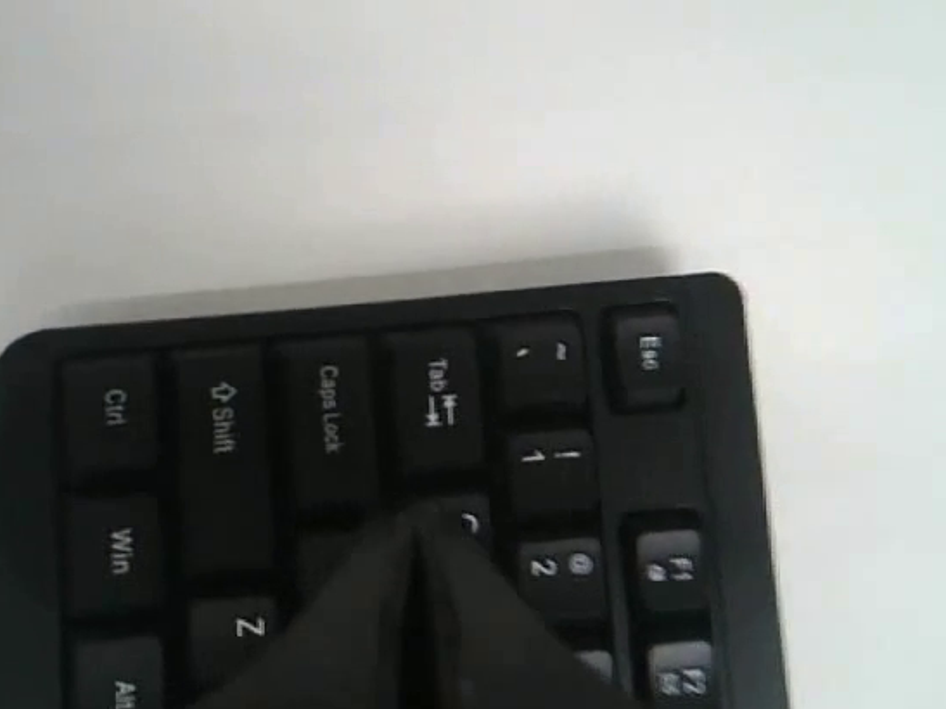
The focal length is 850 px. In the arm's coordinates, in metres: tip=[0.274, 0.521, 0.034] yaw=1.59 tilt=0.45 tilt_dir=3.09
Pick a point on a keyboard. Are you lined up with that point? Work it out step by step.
Keyboard: pixel (185, 471)
Where the gripper would land: (400, 576)
Offset right in the image ≈ -0.039 m
Offset up in the image ≈ 0.020 m
Image right, in the arm's axes = (cos(yaw), sin(yaw)) = (cos(1.59), sin(1.59)) = (-0.019, 1.000)
Image up, in the arm's axes = (-sin(yaw), cos(yaw)) = (-1.000, -0.019)
Move = offset right · image right + offset up · image up = -0.039 · (-0.019, 1.000) + 0.020 · (-1.000, -0.019) = (-0.019, -0.039) m
Goal = tip + move = (0.274, 0.521) + (-0.019, -0.039) = (0.255, 0.482) m
Distance to move = √((-0.019)² + (-0.039)²) = 0.043 m
Lined up (within 0.02 m)? 0.043 ≥ 0.02, so no
